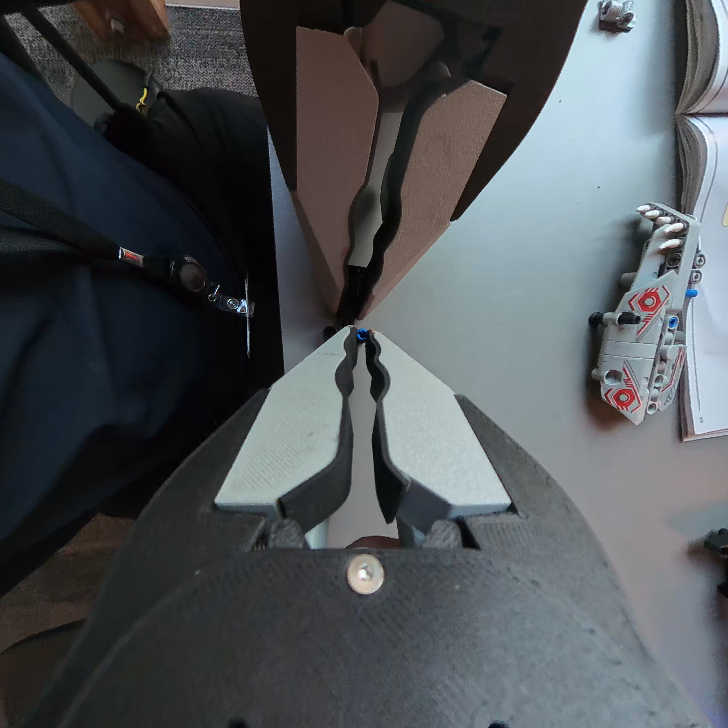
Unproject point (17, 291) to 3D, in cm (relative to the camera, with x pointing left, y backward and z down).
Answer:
(16.8, -14.8, -3.5)

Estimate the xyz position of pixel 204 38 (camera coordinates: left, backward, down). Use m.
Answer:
(0.434, -0.829, -0.884)

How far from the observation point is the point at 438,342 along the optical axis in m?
0.17

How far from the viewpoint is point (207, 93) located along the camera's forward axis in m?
0.32

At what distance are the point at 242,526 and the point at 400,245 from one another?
0.366ft

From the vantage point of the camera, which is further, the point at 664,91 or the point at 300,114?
the point at 664,91

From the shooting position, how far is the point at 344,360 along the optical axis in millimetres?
111

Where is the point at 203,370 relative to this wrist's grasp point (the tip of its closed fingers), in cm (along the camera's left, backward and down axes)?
(13.4, -10.4, 1.9)

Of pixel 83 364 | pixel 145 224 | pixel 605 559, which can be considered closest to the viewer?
pixel 605 559

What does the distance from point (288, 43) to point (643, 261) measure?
0.19 metres

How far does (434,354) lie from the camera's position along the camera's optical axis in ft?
0.57

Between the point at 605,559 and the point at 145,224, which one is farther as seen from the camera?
the point at 145,224

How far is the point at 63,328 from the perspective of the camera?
165 millimetres

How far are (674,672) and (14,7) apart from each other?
2.158 feet

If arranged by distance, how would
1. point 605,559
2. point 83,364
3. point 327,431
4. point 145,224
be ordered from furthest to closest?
1. point 145,224
2. point 83,364
3. point 327,431
4. point 605,559

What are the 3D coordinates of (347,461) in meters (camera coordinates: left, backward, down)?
(0.004, -0.077, 0.025)

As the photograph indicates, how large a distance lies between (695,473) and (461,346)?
178 millimetres

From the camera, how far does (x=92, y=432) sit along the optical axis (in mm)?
178

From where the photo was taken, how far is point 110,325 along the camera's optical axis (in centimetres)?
18.6

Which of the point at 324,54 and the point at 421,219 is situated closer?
the point at 324,54

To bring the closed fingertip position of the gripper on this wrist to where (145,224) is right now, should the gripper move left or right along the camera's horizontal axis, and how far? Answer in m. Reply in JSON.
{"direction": "left", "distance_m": 0.154}

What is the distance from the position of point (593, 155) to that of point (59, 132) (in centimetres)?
30.8

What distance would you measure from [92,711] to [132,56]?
50.88 inches

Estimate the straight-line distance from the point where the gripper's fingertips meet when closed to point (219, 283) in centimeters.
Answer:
17.8

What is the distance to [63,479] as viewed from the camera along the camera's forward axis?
181mm

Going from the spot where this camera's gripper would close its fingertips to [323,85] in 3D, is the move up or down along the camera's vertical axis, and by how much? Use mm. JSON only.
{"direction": "up", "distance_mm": 67}

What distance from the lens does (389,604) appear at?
4.7 centimetres
